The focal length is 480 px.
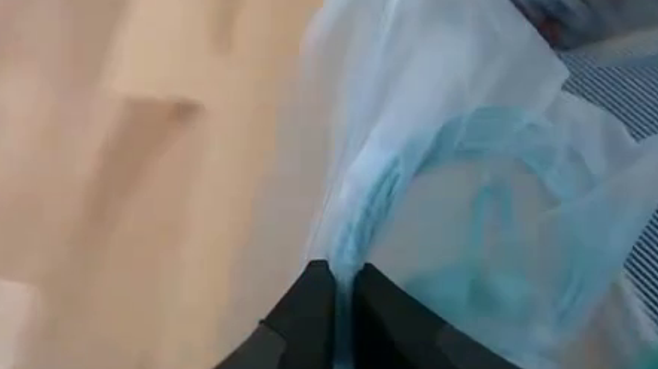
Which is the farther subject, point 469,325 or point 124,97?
point 124,97

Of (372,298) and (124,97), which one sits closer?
(372,298)

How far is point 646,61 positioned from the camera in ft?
0.54

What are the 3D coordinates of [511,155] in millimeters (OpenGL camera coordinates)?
(54, 8, -148)

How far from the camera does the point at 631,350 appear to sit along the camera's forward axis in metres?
0.14

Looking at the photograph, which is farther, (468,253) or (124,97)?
(124,97)

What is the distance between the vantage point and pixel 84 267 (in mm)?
154

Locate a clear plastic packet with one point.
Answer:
(494,219)

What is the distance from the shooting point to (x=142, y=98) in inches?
6.97

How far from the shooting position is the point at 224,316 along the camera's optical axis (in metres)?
0.15

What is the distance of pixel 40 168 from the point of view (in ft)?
0.55

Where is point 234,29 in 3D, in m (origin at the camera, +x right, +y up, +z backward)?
(-0.037, 0.060, -0.187)

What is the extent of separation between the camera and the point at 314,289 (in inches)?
3.43

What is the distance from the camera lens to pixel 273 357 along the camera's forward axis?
6.2 centimetres

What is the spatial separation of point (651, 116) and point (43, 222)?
20.2cm

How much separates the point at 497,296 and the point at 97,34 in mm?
175

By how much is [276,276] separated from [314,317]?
76mm

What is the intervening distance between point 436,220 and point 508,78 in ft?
0.17
